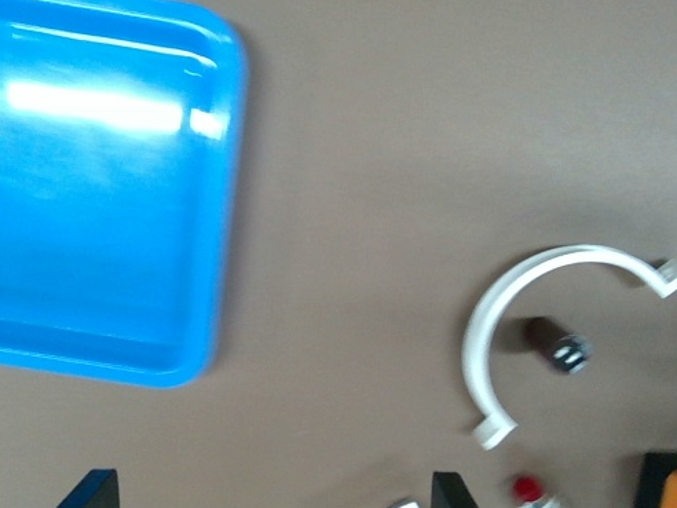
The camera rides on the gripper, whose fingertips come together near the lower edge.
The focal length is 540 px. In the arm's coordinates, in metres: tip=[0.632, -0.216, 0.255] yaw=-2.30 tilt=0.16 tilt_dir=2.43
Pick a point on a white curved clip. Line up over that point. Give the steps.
White curved clip: at (666, 278)
Spot straight below the gripper: (293, 300)
Gap right in the image ≈ 0.274 m
Gap up in the image ≈ 0.014 m
Image right, in the arm's axes = (cos(yaw), sin(yaw)) = (cos(-2.30), sin(-2.30)) = (-0.666, -0.746)
Image up, in the arm's axes = (-sin(yaw), cos(yaw)) = (0.746, -0.666)
Move = gap right · image right + gap up · image up = 0.274 · (-0.666, -0.746) + 0.014 · (0.746, -0.666) = (-0.172, -0.214) m
Target = tip + move = (0.632, -0.216) + (-0.172, -0.214) = (0.460, -0.430) m
Length of the move = √((-0.172)² + (-0.214)²) = 0.275 m
Lined up already (within 0.02 m)? 0.275 ≥ 0.02, so no
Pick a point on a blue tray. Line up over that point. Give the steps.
Blue tray: at (51, 124)
Spot straight below the gripper: (293, 300)
Gap right in the image ≈ -0.168 m
Gap up in the image ≈ 0.134 m
Image right, in the arm's axes = (cos(yaw), sin(yaw)) = (cos(-2.30), sin(-2.30)) = (-0.666, -0.746)
Image up, in the arm's axes = (-sin(yaw), cos(yaw)) = (0.746, -0.666)
Move = gap right · image right + gap up · image up = -0.168 · (-0.666, -0.746) + 0.134 · (0.746, -0.666) = (0.212, 0.036) m
Target = tip + move = (0.632, -0.216) + (0.212, 0.036) = (0.844, -0.180) m
Length of the move = √(0.212² + 0.036²) = 0.215 m
Lined up already (within 0.02 m)? 0.215 ≥ 0.02, so no
